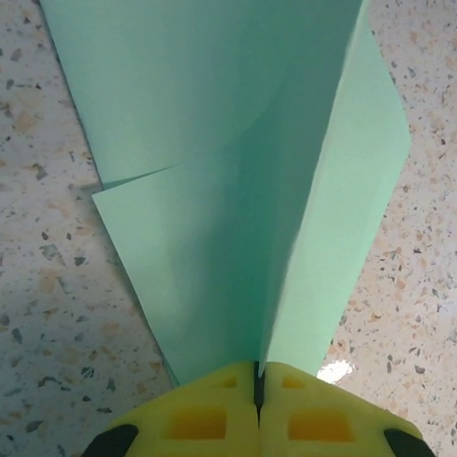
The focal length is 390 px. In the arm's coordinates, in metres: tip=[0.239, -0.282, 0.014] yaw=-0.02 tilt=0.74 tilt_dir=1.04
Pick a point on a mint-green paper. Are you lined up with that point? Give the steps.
Mint-green paper: at (245, 126)
Spot straight below the gripper: (252, 380)
Offset right in the picture: about -0.002 m
Offset up in the picture: about 0.067 m
Picture right, in the arm's axes = (cos(yaw), sin(yaw)) = (cos(-0.02), sin(-0.02)) = (1.000, -0.020)
Picture up, in the arm's axes = (-sin(yaw), cos(yaw)) = (0.020, 1.000)
Move = offset right * picture right + offset up * picture up = -0.002 * (1.000, -0.020) + 0.067 * (0.020, 1.000) = (-0.001, 0.067) m
New position = tip + move = (0.239, -0.282) + (-0.001, 0.067) = (0.238, -0.215) m
Distance to move = sqrt((-0.001)^2 + 0.067^2) = 0.067 m
Lined up (within 0.02 m)? 0.067 >= 0.02, so no
